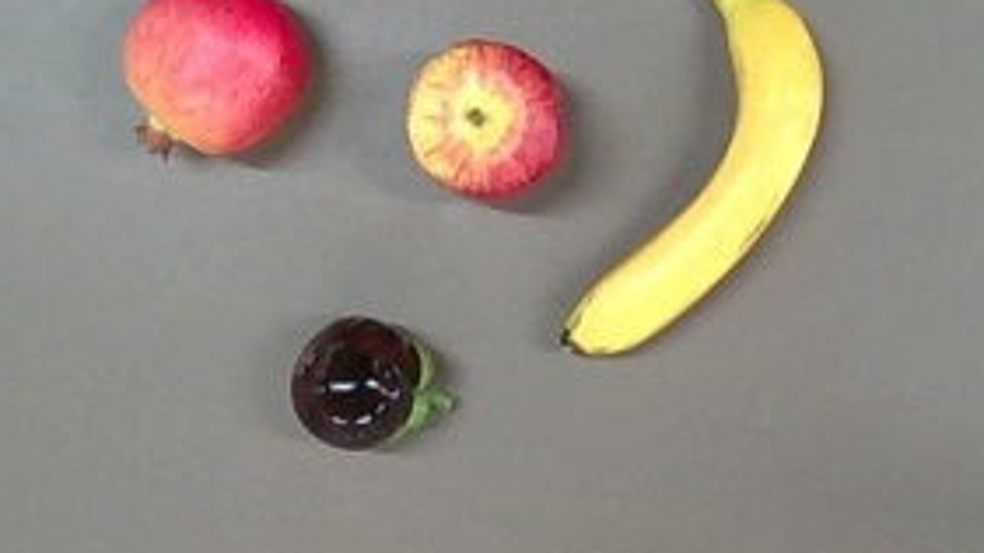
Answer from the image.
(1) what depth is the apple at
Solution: Maybe 58.5 cm.
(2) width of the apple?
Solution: Somewhere near 6.7 cm.
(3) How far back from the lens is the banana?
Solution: I'd estimate 61.2 cm.
